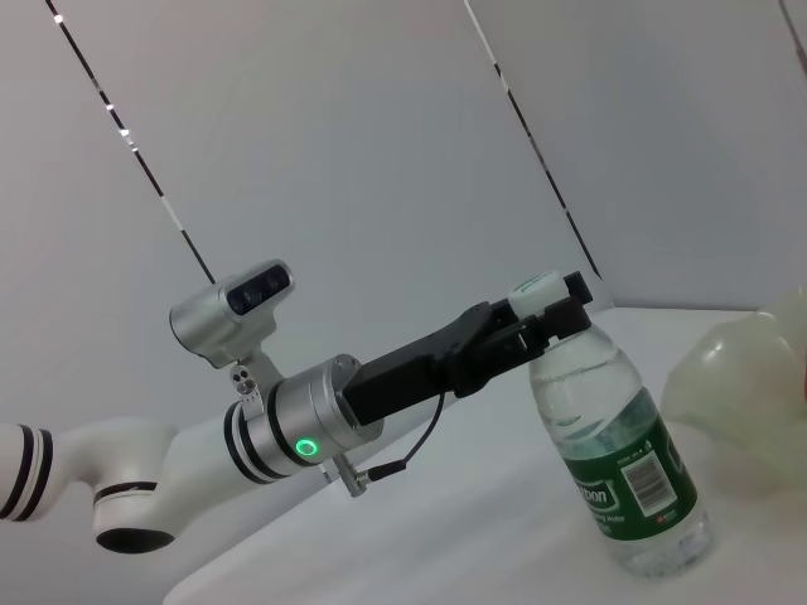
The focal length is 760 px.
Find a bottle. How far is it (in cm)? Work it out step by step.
Position in the image: (598, 410)
Edges: (561, 340), (679, 570)
Apparent size = sqrt((679 - 561)**2 + (570 - 340)**2) = 259 px
Actual size ~ 14.6 cm
Distance from the camera = focal length * actual size / apparent size = 760 * 14.6 / 259 = 42.8 cm
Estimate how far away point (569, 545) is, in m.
0.502
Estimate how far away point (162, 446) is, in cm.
49.8
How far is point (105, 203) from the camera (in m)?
0.764
